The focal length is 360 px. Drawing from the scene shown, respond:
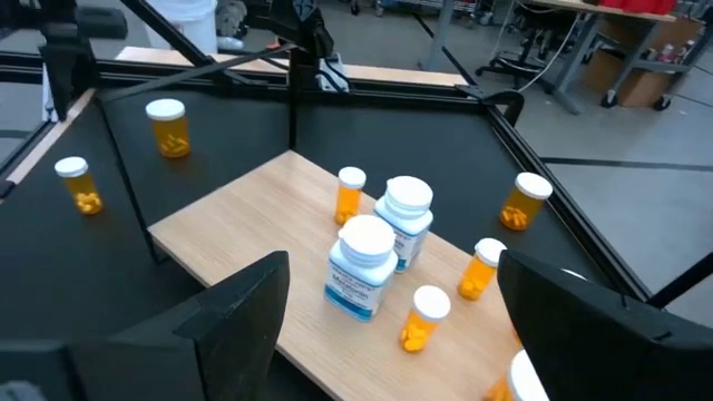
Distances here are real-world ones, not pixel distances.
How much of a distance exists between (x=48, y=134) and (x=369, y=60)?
2868mm

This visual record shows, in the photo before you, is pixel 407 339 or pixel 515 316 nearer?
pixel 515 316

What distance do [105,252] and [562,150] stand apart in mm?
2684

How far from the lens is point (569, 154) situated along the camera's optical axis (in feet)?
7.96

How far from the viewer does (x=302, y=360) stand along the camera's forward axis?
0.896ft

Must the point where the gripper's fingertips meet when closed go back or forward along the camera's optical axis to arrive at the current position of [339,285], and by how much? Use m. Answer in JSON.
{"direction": "forward", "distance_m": 0.181}

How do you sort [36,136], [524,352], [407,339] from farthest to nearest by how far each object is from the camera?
[36,136] → [407,339] → [524,352]

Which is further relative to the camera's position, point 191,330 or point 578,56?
point 578,56

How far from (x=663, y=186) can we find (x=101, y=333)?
2966 mm

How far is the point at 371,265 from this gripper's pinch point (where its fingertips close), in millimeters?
156

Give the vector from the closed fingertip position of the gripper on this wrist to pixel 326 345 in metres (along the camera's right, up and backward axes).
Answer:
(-0.036, -0.095, -0.175)

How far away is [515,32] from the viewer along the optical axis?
11.656 ft

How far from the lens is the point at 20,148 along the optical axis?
1.536 ft

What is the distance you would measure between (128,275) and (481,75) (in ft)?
11.35

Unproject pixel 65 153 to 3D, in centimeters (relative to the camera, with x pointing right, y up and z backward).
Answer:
(-39.1, 6.5, -47.4)

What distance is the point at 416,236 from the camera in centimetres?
31.3

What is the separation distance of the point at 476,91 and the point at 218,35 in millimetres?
2471

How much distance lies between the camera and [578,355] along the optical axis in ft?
0.24

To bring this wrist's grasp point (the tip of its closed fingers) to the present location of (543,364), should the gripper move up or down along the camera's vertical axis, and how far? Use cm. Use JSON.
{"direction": "down", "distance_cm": 2.0}

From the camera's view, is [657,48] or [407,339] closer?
[407,339]

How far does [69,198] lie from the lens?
41.8cm

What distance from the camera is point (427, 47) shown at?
11.699ft

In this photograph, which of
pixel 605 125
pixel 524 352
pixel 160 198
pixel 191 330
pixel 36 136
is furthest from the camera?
pixel 605 125

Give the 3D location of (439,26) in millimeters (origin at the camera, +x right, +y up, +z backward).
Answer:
(645, 1409, -2872)

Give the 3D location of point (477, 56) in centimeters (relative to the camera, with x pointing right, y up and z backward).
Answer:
(117.7, 145.0, -356.7)

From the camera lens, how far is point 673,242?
190.1 cm

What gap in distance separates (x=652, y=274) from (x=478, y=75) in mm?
2194
